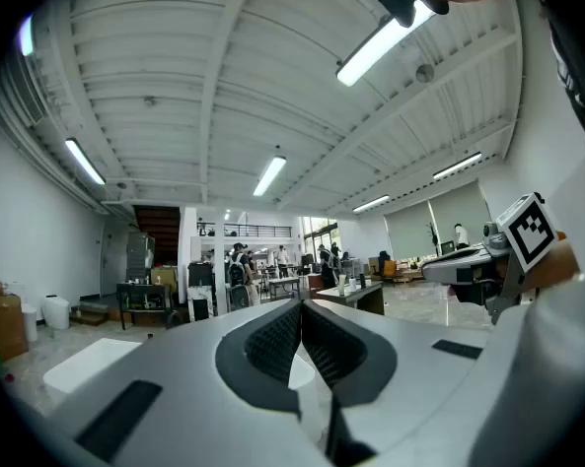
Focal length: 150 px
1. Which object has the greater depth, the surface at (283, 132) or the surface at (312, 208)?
surface at (312, 208)
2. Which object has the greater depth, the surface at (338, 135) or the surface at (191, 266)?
surface at (191, 266)
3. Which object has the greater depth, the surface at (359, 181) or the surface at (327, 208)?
surface at (327, 208)
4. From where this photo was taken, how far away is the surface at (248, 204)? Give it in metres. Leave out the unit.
3.78
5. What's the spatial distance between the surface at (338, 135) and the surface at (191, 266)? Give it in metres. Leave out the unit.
3.88
